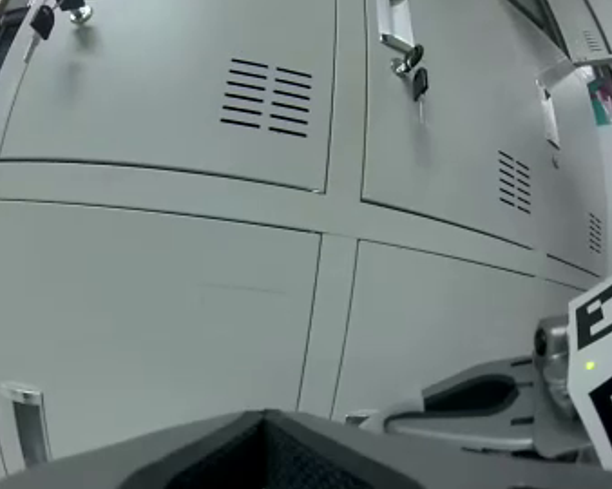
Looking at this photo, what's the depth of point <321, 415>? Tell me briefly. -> The distance between the lens and point <321, 415> is 197 mm.
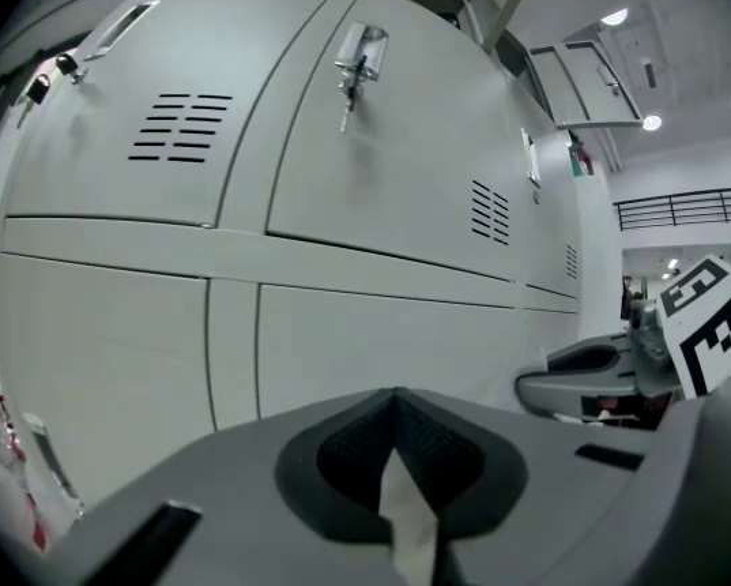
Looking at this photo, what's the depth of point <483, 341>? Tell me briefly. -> The distance between the lens and point <483, 341> is 190 mm.
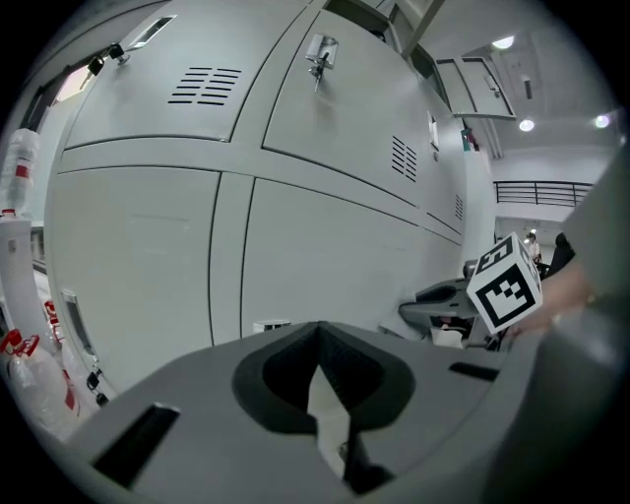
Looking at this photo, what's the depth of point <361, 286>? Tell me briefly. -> The distance between the lens and point <361, 286> is 194 mm.
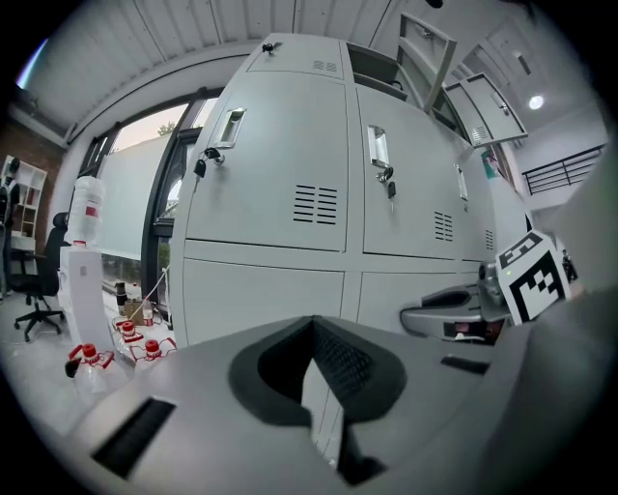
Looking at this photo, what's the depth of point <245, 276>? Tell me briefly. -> The distance between the lens and point <245, 276> is 204 mm.
